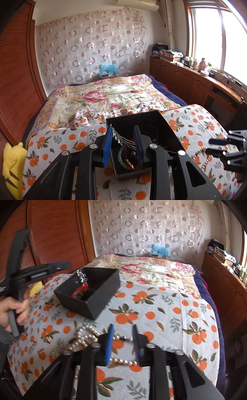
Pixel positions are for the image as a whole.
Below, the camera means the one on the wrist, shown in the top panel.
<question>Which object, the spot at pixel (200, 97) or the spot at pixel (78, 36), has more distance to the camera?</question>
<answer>spot at pixel (78, 36)</answer>
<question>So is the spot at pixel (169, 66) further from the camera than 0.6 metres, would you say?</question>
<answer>yes</answer>
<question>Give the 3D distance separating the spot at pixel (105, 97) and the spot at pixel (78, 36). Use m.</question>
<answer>1.43</answer>
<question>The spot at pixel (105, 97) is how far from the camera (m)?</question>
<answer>0.94</answer>
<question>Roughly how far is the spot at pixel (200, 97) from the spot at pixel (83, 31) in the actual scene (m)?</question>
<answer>2.25</answer>
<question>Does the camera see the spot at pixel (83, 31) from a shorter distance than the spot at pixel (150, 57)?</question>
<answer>yes</answer>
